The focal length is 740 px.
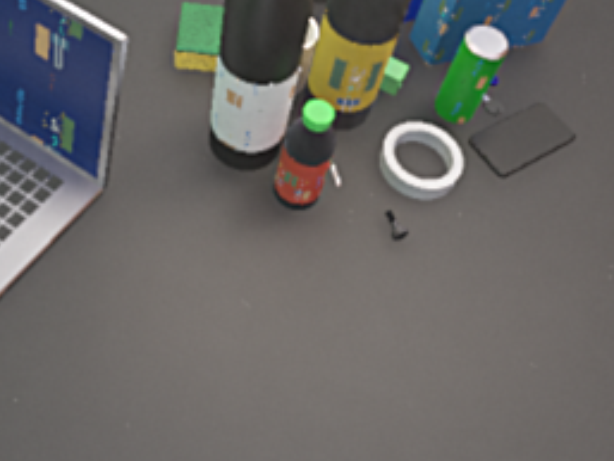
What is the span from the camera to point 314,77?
88.3 centimetres

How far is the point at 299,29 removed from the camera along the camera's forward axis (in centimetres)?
69.1

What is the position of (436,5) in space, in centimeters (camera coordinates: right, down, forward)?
(17.2, -29.8, 95.0)

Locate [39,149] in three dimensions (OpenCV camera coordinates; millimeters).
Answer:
(-301, -94, 829)

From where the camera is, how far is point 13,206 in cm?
79.0

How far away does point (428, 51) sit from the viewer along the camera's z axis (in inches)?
39.30

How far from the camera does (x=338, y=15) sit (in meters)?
0.780

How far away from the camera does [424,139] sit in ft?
3.074

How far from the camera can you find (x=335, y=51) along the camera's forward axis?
819 millimetres

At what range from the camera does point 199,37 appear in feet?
3.025

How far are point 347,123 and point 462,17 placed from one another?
210 millimetres

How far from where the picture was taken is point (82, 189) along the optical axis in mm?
814

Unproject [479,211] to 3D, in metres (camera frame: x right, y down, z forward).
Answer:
(0.207, -0.028, 0.904)
